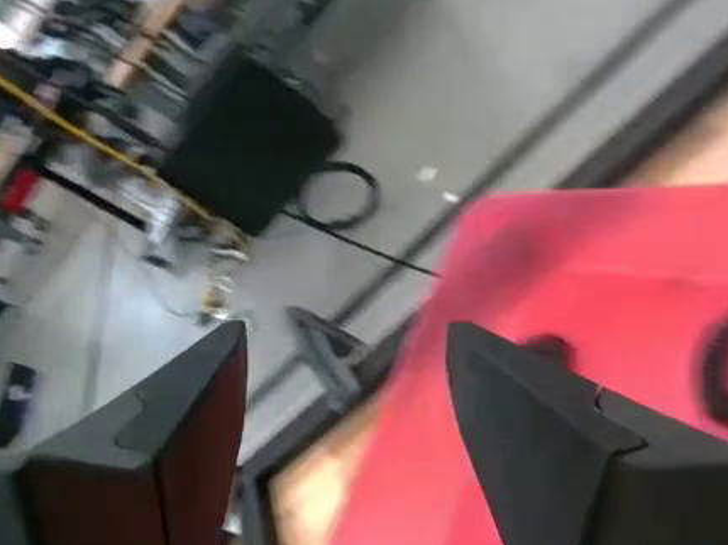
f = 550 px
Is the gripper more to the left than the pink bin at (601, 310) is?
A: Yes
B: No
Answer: A
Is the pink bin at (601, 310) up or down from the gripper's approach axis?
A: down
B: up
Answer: A
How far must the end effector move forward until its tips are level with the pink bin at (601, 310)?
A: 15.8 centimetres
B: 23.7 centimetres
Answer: A
